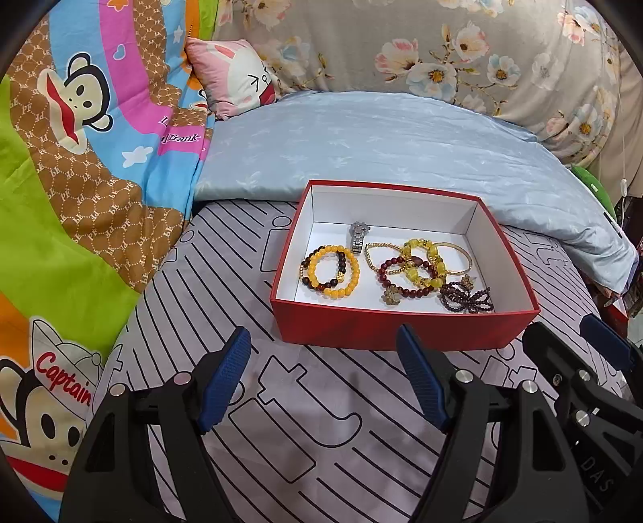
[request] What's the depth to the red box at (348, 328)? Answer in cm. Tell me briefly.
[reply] 17.9 centimeters from the camera.
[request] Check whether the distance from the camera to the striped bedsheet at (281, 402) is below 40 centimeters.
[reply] Yep
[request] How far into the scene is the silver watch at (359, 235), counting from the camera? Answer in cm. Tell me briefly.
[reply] Approximately 28.7 centimeters.
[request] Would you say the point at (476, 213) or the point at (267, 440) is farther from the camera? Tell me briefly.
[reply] the point at (476, 213)
